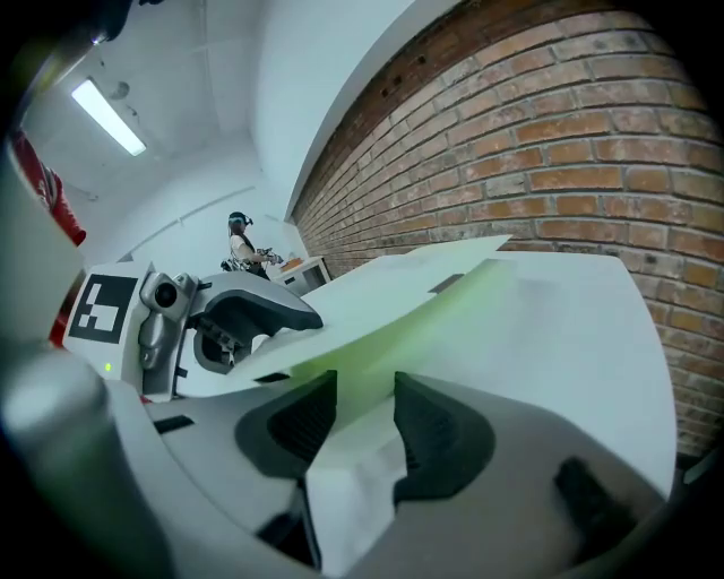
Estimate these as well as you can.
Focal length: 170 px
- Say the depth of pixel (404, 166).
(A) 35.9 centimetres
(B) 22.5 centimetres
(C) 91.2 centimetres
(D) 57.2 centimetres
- (D)
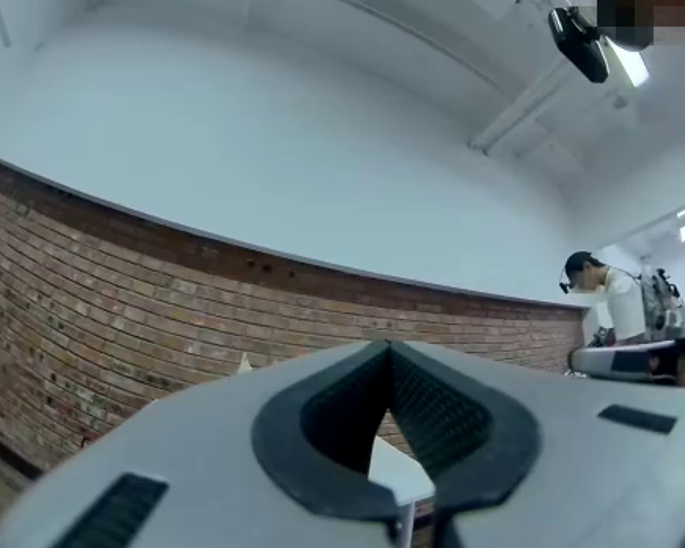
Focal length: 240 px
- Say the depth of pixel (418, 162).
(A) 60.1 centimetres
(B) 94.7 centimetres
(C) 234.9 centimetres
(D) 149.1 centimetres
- (D)
